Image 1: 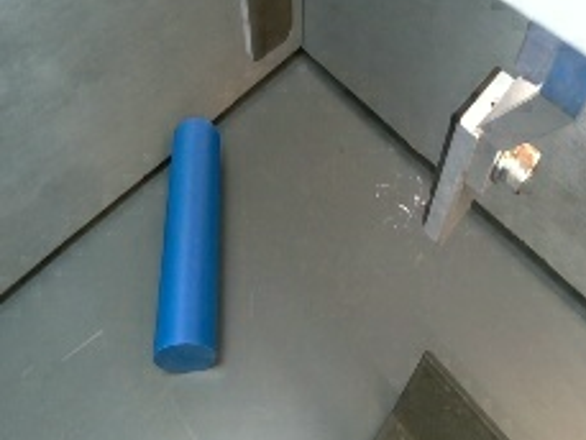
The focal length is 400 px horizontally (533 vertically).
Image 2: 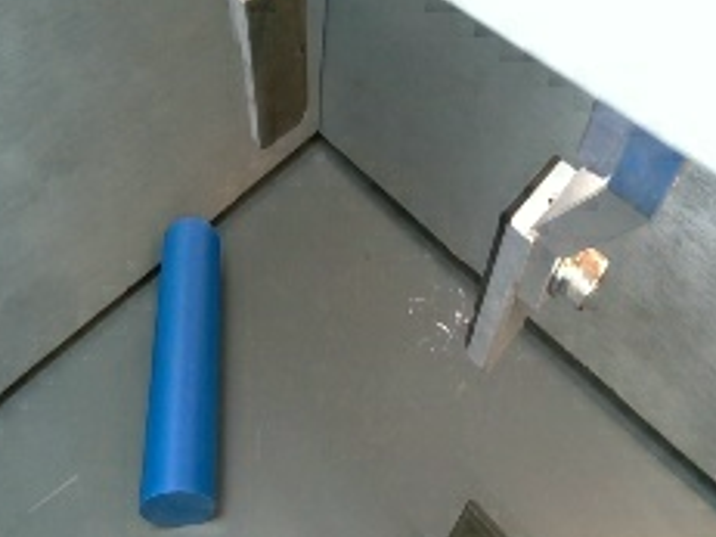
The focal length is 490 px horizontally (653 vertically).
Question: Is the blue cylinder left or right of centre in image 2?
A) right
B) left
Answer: B)

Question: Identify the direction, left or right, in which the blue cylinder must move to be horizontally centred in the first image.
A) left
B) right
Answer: B)

